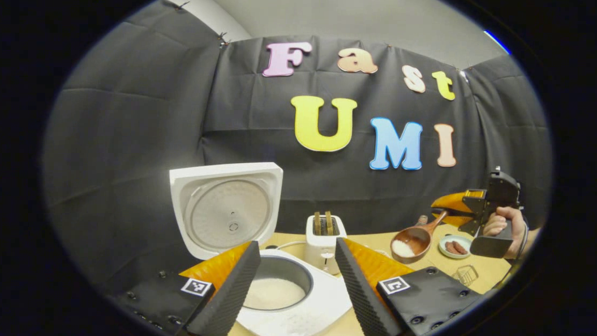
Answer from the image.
Quick one: depth of point (379, 110)? Measure in m.
=> 0.854
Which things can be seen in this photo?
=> An open rice cooker, a toaster with bread, a brown handled vessel, a small plate of food, a table, colourful letters on a black backdrop, a hand and two grippers.
Depth check: which is nearer the camera, point (397, 111) or the toaster @ (325, 241)?
=> toaster @ (325, 241)
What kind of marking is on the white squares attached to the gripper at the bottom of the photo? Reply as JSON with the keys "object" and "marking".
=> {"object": "white squares on the gripper", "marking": "black blocky fiducial-style pattern"}
Is point (187, 191) more than 0.1 meters from where the picture was taken? Answer yes or no.
=> Yes
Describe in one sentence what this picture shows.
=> A fisheye view past a gripper's jaws shows a table with an open rice cooker, a toaster and some food, in front of a black backdrop with colourful letters, while a hand holds another gripper at the right.
